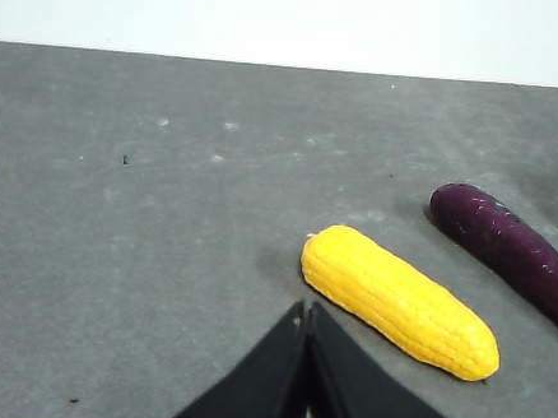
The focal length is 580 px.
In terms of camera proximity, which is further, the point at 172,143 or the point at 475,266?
the point at 172,143

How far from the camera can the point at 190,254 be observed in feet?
1.28

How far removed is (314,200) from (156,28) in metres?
0.35

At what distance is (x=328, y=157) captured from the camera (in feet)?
1.77

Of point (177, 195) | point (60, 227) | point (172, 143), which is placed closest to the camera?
point (60, 227)

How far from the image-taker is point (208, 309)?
34.8 cm

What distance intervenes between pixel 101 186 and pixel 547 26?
62.1cm

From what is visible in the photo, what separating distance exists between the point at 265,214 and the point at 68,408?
206 mm

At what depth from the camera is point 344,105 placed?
65.3cm

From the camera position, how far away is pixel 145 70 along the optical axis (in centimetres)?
66.0

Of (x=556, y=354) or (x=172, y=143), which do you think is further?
(x=172, y=143)

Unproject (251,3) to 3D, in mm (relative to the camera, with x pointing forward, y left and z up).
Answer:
(688, 32, 244)

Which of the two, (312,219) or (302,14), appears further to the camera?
(302,14)

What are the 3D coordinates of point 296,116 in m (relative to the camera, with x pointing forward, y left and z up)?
(0.607, -0.018, 0.097)

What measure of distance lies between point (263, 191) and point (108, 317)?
177 millimetres

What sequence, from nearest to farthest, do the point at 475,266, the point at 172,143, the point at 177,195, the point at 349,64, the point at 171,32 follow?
the point at 475,266
the point at 177,195
the point at 172,143
the point at 171,32
the point at 349,64

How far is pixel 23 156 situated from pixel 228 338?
0.25m

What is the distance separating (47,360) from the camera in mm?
302

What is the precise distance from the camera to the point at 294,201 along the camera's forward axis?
0.46 m

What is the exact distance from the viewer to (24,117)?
1.721 feet

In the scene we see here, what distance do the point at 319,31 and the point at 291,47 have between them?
4.0cm

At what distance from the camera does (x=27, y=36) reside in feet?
2.21

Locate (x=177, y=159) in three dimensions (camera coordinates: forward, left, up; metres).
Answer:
(0.497, 0.086, 0.042)
